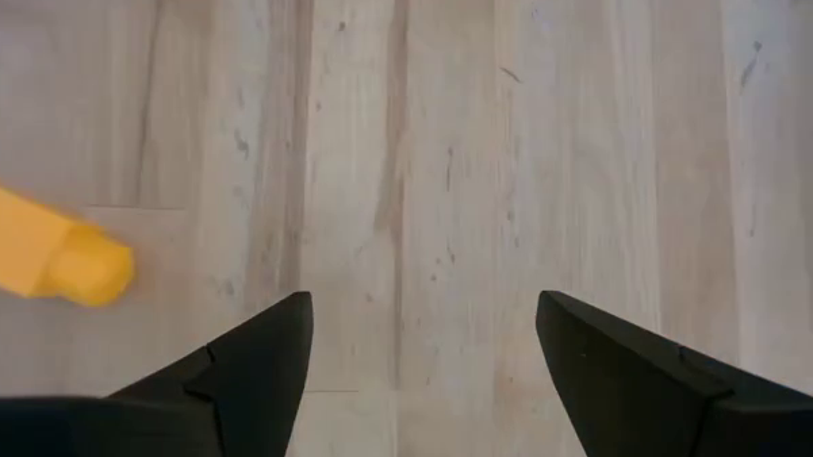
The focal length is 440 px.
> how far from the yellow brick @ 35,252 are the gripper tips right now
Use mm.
143
